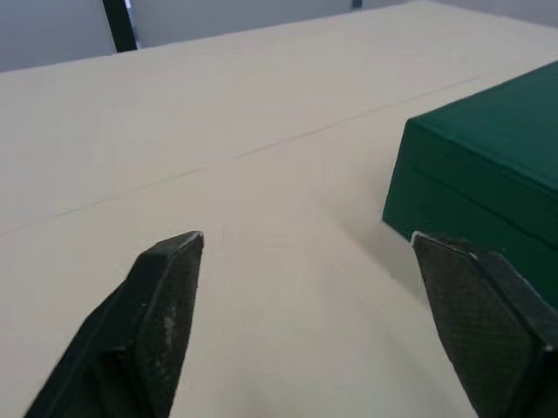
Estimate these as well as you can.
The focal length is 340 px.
The depth at the green block at (488, 183) is 0.177 meters.
Checking pixel (540, 256) against pixel (325, 136), the one with less depth is pixel (540, 256).
Seen from the camera, pixel (554, 176) lies at a depth of 0.159 meters.
Between pixel (538, 200) and pixel (461, 324), the greater distance from the camera belongs to pixel (538, 200).
